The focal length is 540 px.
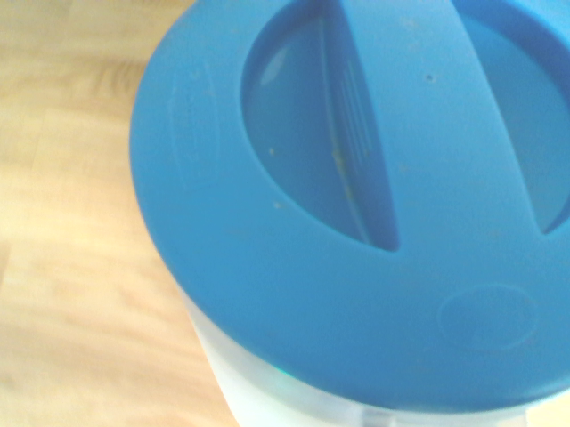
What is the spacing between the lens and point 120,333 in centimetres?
38.7

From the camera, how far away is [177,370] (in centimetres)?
38.2

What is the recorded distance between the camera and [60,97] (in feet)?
1.38

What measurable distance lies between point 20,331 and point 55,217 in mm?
85

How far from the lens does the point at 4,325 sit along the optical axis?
39.0cm

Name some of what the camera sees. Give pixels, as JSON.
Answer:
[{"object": "blue lid", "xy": [419, 357]}]

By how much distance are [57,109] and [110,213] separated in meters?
0.09

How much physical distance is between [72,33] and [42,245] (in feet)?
0.55

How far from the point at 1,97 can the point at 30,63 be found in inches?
1.37

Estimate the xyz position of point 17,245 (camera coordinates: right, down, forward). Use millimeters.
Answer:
(-197, 27, 400)

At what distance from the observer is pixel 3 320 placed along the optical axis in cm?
39.1

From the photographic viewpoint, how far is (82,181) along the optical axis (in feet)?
1.34

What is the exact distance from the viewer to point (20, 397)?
14.96 inches

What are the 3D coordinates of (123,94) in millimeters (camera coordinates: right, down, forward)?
(-125, -88, 418)

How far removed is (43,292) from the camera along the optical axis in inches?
15.52
